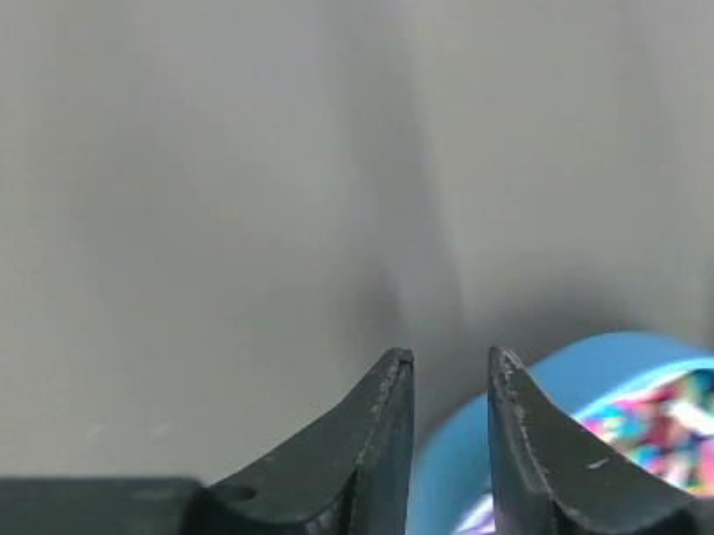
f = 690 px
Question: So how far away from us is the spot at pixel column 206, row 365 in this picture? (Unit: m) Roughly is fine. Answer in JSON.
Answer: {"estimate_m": 0.17}

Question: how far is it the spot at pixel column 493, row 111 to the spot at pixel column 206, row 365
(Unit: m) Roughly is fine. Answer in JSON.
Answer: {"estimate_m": 0.09}

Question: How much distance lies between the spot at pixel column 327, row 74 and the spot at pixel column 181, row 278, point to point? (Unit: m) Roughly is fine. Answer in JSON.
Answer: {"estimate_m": 0.06}

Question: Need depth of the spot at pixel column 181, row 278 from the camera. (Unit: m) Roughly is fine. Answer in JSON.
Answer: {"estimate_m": 0.17}

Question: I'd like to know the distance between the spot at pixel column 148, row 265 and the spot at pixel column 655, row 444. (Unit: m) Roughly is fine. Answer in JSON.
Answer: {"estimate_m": 0.13}

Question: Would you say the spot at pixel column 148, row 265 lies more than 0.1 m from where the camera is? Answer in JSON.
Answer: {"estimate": true}

